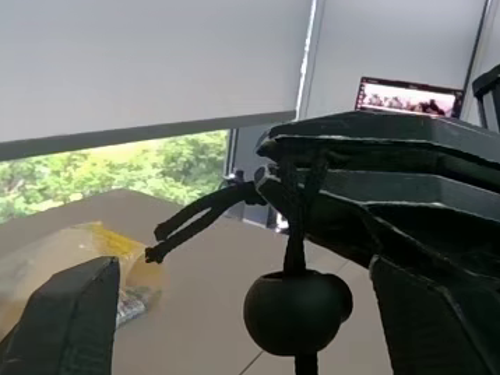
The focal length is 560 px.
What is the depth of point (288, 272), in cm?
10.4
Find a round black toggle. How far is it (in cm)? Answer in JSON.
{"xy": [293, 314], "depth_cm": 10.2}
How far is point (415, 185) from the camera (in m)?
0.09
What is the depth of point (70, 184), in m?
1.03
